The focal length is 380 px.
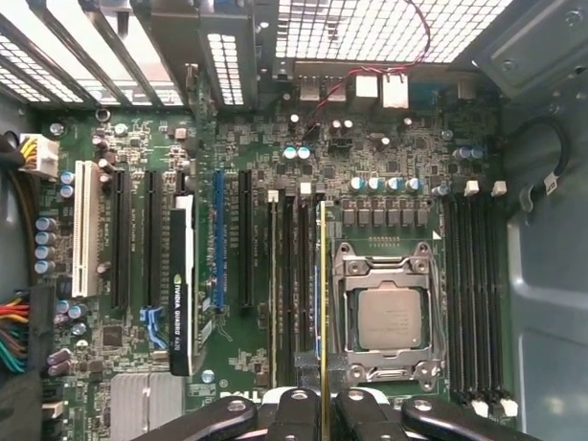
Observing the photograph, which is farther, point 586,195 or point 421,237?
point 421,237

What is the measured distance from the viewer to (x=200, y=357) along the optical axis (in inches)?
7.93

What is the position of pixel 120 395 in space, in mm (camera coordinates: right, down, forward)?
(-108, 109, 232)

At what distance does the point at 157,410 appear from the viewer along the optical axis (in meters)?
0.233

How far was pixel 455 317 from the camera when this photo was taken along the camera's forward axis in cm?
26.1

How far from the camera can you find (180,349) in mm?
182

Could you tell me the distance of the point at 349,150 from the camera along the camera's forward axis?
268 millimetres

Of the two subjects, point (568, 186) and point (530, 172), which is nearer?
point (568, 186)

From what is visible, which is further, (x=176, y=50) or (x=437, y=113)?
(x=437, y=113)

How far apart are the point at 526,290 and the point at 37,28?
31.5cm

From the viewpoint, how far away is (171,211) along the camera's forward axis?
0.613 ft

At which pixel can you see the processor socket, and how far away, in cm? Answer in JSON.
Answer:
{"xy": [389, 314], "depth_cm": 25.3}

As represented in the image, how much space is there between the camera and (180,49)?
17.9cm

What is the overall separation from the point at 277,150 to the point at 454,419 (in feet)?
0.658

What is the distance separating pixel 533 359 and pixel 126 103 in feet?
1.042

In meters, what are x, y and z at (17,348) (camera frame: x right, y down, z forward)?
(-0.158, 0.073, 0.214)

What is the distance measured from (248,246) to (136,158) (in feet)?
0.317

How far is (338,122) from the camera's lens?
0.257 m
